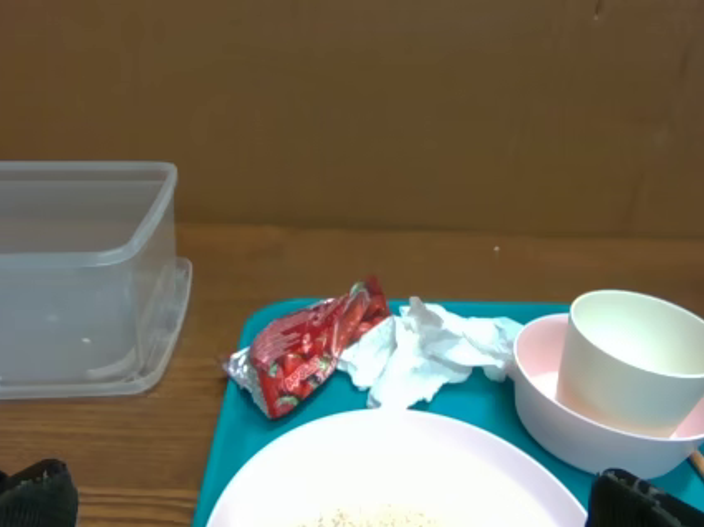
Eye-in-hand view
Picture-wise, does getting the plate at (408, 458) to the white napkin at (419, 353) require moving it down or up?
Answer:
Up
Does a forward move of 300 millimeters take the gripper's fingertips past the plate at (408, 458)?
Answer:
Yes
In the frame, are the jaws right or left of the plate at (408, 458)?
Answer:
Left
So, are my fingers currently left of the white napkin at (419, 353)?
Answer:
Yes
